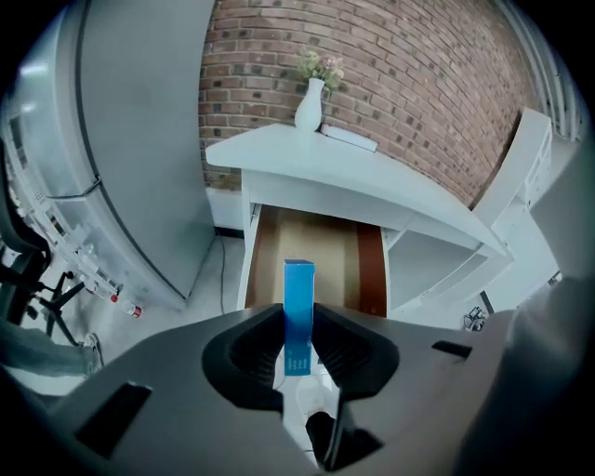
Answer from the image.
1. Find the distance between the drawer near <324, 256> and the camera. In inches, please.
15.4 in
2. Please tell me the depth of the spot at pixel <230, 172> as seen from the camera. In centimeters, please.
72.5 cm
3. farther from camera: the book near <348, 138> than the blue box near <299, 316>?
Yes
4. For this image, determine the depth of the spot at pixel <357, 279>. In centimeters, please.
37.6 cm
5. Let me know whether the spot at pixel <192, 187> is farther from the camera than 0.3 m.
Yes
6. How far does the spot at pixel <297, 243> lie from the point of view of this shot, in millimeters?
392 mm
